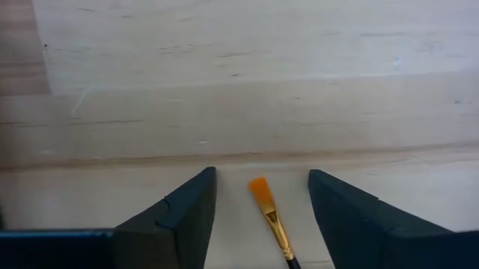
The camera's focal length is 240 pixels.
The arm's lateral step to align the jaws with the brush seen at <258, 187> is 0.3 cm left.
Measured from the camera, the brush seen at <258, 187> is 9.7 cm away.
